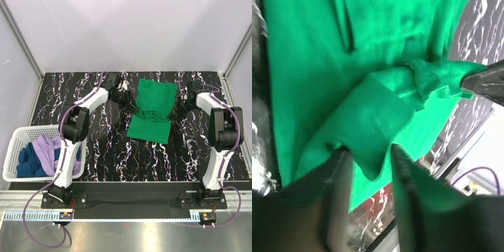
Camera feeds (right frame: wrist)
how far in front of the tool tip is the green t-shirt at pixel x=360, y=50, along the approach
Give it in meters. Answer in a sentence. Along the gripper's pointing direction, the green t-shirt at pixel x=360, y=50 lies ahead of the fingertips by 0.062 meters.
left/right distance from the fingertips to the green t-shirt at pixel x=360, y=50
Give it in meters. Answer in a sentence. With respect to the gripper tips, the lateral displacement of the green t-shirt at pixel x=360, y=50 is 0.008 meters left.
